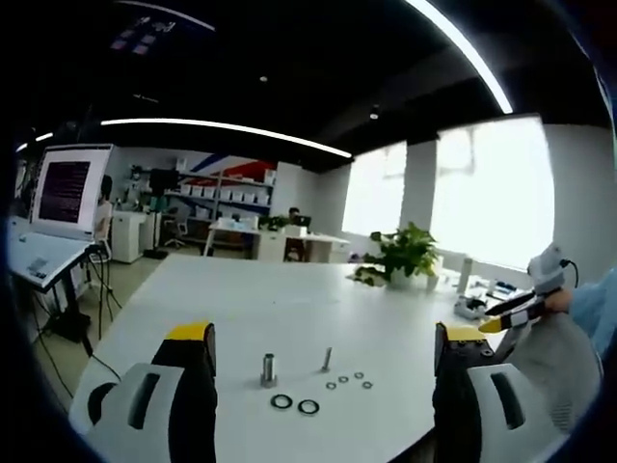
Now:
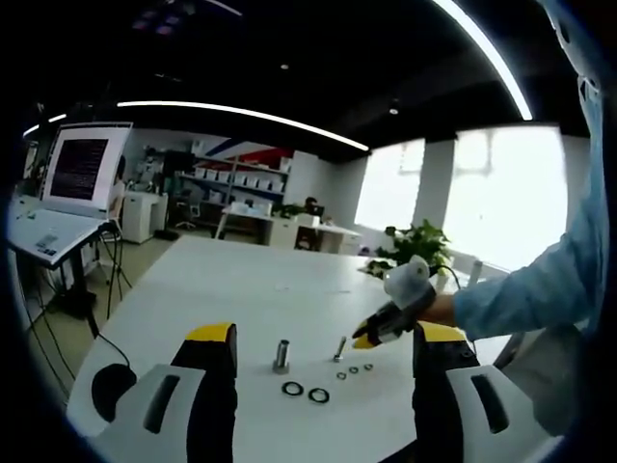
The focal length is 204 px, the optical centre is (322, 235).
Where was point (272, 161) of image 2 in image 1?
[256, 174]
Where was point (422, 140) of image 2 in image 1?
[404, 143]
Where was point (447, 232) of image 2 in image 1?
[434, 233]
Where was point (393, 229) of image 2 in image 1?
[379, 234]
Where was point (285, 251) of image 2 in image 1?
[273, 263]
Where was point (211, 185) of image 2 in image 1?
[197, 201]
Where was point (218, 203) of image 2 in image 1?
[205, 219]
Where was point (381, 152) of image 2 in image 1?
[364, 158]
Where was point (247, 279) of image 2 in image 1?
[234, 294]
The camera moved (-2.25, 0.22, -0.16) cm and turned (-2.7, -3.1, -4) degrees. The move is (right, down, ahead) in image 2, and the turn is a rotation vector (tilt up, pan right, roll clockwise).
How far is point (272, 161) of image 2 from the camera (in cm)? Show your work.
In image 1: (256, 174)
Lens distortion: small
Without the rotation = (256, 174) rotated by (2.7, 3.1, 4) degrees = (272, 160)
Shift in y = 160 - 161 = -1 px, too small to triangulate
Depth by eye ≈ 555.6 cm
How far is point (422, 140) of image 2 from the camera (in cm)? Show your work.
In image 1: (404, 143)
Lens distortion: too large to triangulate
Depth by eye ≈ 321.3 cm
